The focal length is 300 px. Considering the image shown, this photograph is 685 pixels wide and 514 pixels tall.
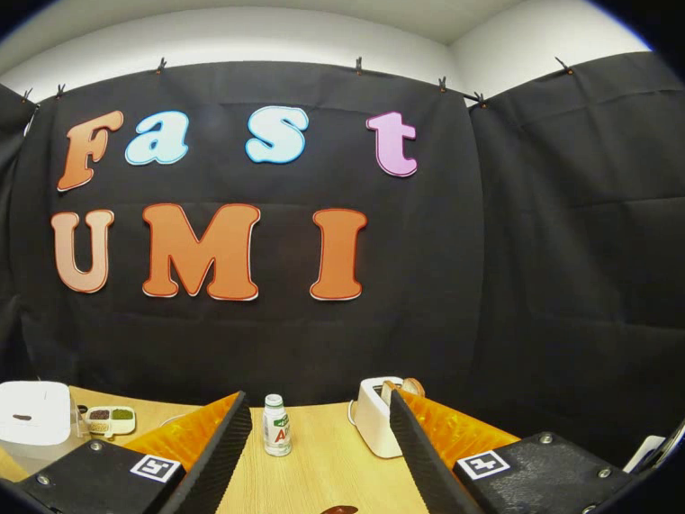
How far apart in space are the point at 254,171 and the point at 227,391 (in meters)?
0.785

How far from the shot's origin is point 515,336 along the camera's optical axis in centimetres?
83.4

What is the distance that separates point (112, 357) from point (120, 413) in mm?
268

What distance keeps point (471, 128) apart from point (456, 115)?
0.090 m

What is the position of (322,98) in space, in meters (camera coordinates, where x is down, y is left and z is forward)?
(-0.654, 0.057, 0.898)

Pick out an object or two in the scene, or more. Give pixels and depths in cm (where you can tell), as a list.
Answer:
- light wooden table [332,479]: 41.0 cm
- white rice cooker [31,420]
- small bottle [278,425]: 47.8 cm
- white toaster [374,418]: 50.5 cm
- little compartment tray [109,420]: 44.9 cm

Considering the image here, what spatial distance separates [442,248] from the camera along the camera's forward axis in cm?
98.7

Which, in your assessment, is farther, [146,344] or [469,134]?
[469,134]

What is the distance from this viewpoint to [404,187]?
3.161 ft

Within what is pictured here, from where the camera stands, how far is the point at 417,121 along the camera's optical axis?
1018 mm

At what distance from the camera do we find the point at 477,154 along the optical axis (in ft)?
3.561

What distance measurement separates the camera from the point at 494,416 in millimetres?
794

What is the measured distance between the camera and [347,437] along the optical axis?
57.3 cm

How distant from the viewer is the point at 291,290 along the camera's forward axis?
32.65 inches

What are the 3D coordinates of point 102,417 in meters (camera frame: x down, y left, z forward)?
(0.498, 0.646, 0.452)

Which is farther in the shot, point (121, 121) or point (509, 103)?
point (509, 103)

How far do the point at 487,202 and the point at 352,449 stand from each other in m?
1.074
